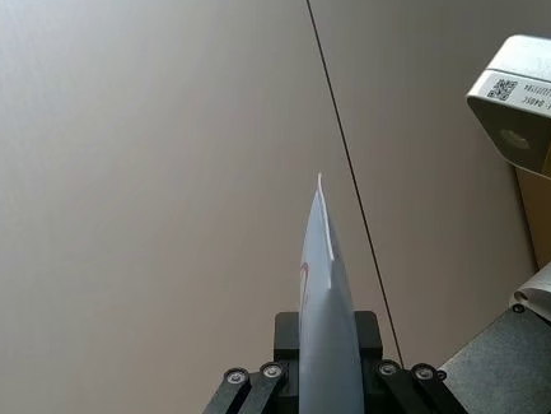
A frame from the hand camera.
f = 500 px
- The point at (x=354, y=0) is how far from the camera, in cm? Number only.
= 73.6
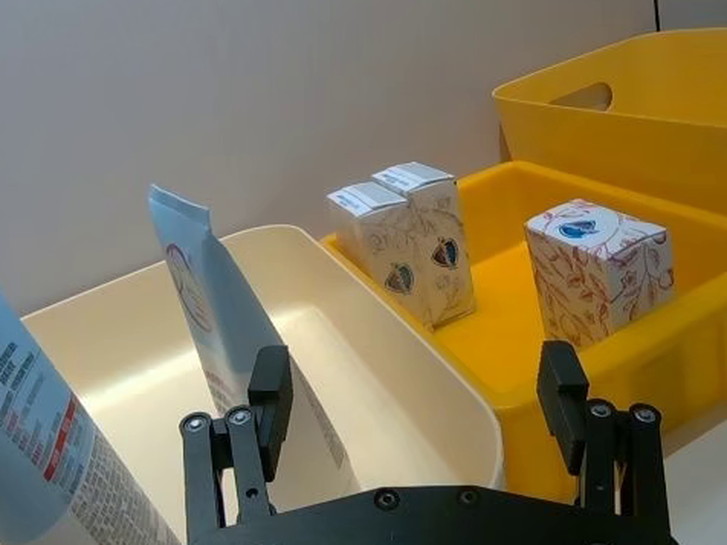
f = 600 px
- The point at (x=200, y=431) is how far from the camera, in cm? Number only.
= 15.6
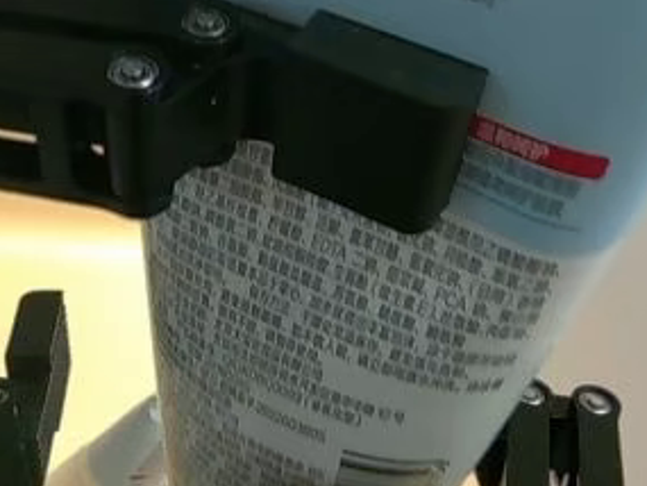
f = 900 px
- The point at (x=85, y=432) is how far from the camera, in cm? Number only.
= 43.0
